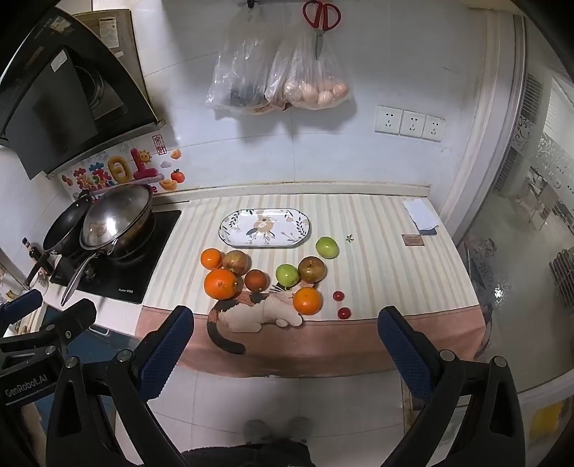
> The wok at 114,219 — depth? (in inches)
Approx. 20.7 in
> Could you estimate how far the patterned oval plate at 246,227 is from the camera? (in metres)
Approx. 0.697 m
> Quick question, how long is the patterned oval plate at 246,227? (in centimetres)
Approx. 28.1 cm
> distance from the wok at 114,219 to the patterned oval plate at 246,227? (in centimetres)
Approx. 43.0 cm
